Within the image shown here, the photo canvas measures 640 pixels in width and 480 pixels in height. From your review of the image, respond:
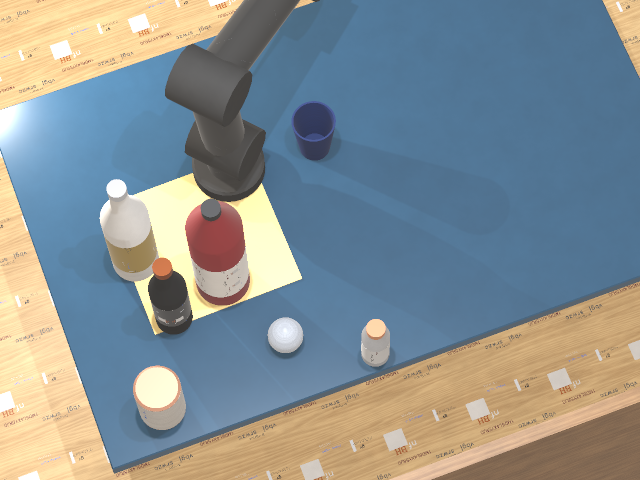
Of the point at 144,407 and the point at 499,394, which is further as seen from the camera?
the point at 499,394

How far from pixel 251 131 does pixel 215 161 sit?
0.075m

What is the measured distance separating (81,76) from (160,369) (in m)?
1.235

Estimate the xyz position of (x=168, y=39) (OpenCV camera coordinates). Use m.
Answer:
(-0.313, -0.414, 4.422)

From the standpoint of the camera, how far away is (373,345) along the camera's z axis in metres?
3.333

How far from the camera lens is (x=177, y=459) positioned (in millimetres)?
4097

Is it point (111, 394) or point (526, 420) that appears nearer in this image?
point (111, 394)

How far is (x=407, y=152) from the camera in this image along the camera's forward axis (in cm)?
355.5

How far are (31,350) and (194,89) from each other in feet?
3.848

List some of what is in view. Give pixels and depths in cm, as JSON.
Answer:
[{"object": "can", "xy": [159, 397], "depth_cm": 329.3}]

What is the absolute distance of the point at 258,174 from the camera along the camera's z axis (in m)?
3.505

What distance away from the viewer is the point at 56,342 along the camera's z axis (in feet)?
13.737

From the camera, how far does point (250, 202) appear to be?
3.525 meters

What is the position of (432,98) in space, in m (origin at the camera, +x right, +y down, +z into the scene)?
(0.188, -0.237, 3.590)

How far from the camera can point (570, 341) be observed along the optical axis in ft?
13.683

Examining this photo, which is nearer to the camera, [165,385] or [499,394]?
[165,385]

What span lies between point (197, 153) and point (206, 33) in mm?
1044

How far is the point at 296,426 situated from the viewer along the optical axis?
4117mm
